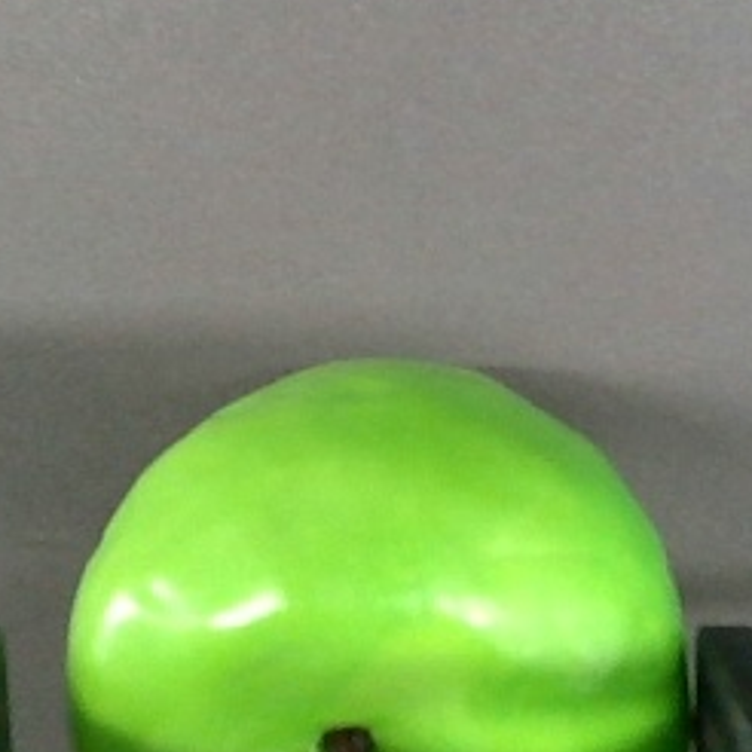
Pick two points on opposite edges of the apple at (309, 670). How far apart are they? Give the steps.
Real size ≈ 7.2 cm
Edges: (68, 670), (683, 670)
Size in the image = 683 − 68 = 615 px
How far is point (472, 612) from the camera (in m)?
0.13
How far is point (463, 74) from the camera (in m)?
0.18
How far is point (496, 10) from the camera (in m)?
0.18
